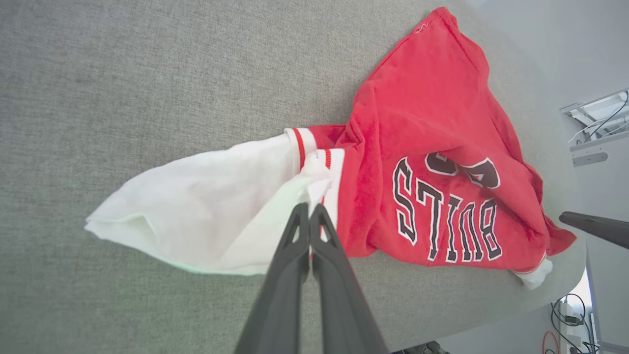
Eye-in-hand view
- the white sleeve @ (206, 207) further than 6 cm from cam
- yes
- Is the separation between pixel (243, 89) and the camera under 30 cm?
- yes
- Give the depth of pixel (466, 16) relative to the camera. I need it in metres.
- 0.342 m
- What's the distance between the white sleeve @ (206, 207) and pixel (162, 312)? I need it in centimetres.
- 6.8 cm
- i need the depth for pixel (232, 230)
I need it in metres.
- 0.137 m
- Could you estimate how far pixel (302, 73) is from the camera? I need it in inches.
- 7.1 in
